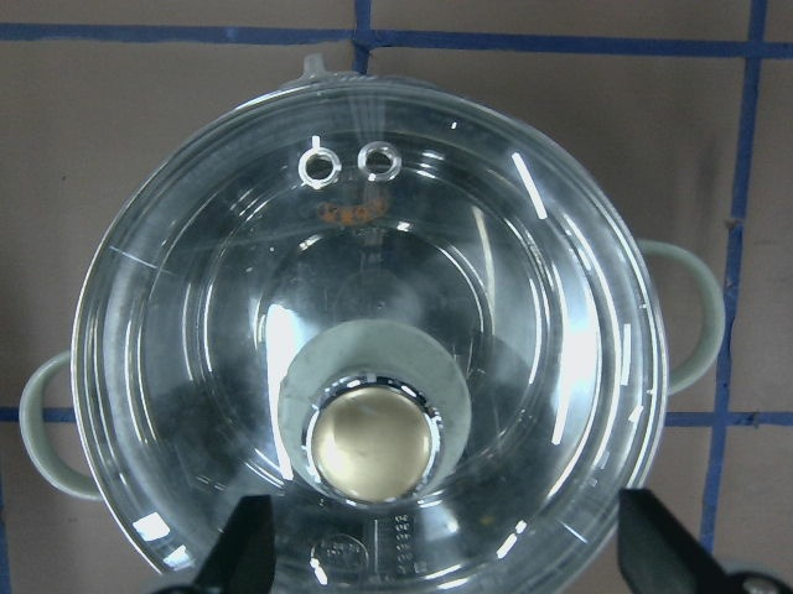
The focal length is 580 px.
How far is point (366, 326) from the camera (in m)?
0.205
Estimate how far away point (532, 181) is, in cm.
23.9
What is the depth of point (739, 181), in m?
0.363
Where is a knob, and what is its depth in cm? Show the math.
Pixel: (373, 443)
Edges: (330, 402), (414, 486)
Apparent span = √((414 − 330)² + (486 − 402)²) = 119 px
Physical span ≈ 3.7 cm
Depth = focal length × physical span / apparent span = 580 × 3.7 / 119 = 18.0 cm
